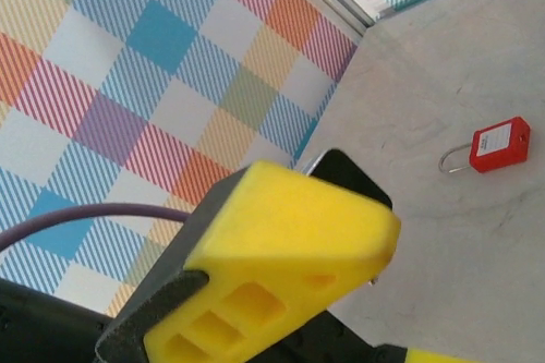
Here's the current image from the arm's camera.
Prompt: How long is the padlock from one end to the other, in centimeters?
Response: 9.6cm

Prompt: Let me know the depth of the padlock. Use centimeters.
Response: 38.5cm

